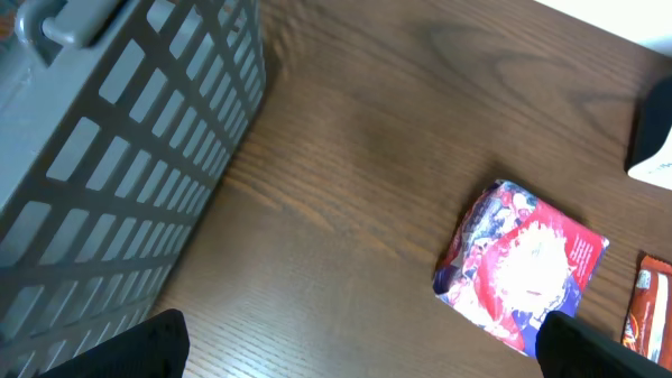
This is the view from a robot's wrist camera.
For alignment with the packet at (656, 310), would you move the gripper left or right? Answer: right
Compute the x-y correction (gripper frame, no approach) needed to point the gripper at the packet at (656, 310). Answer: right: 30.4 cm / down: 19.0 cm
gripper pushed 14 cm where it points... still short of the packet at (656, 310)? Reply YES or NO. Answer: YES
